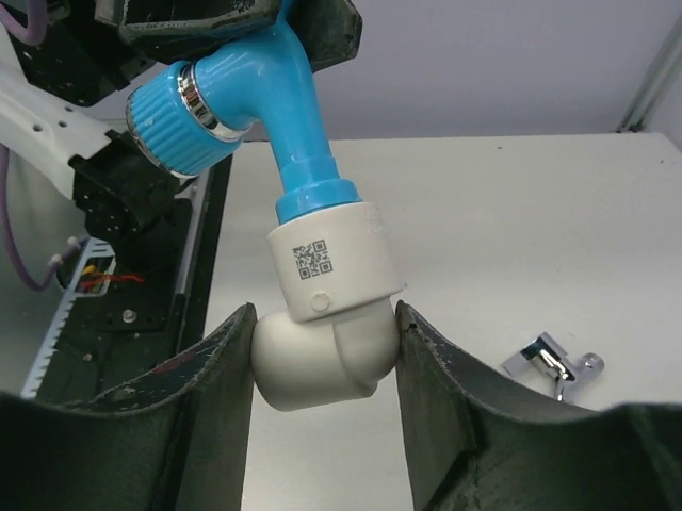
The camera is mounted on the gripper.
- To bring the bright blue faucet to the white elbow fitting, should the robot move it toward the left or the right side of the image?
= right
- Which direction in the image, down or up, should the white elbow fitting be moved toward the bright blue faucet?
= up
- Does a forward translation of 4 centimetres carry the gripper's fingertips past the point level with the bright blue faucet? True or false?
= False.
